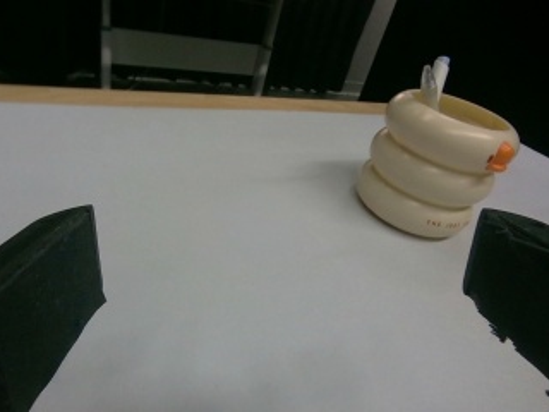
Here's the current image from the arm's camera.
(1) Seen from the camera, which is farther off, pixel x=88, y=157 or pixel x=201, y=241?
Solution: Pixel x=88, y=157.
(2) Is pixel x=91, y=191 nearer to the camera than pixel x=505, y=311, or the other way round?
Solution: Pixel x=505, y=311.
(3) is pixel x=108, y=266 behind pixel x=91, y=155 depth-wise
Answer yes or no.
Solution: No.
